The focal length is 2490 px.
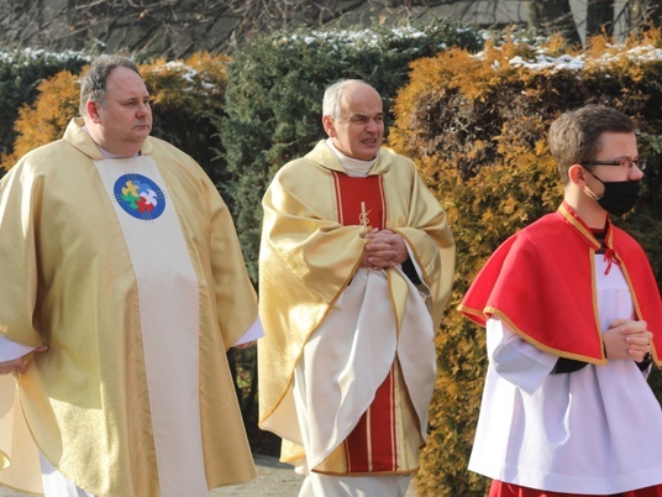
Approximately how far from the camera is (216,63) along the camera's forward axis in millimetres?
18050

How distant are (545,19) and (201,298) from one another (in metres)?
16.3

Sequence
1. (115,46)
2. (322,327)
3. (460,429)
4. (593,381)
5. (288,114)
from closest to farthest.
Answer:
(593,381)
(322,327)
(460,429)
(288,114)
(115,46)

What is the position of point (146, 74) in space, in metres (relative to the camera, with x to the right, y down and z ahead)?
(-1.31, -1.24, 17.77)

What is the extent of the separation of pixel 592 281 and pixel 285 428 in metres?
3.49

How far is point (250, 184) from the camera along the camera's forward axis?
53.2 ft

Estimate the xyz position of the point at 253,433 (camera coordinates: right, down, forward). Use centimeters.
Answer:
(-56, 134, 1813)

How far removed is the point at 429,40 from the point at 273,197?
398cm

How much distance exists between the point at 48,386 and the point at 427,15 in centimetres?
1870

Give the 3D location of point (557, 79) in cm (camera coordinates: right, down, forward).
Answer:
(114, -85, 1260)

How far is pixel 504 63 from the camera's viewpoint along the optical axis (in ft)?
42.0

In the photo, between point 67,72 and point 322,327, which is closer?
point 322,327

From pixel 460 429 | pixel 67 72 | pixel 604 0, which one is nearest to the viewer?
pixel 460 429

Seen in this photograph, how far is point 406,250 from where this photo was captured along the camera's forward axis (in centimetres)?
1109

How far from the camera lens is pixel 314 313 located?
1102cm

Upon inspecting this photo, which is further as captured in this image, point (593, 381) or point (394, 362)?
point (394, 362)

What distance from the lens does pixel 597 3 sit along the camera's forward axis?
79.5 ft

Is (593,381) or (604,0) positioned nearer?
(593,381)

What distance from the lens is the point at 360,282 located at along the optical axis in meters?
11.0

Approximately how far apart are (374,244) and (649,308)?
2771mm

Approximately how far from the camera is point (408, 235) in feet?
36.4

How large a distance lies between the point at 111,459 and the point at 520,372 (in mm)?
1778

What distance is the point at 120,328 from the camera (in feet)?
30.0
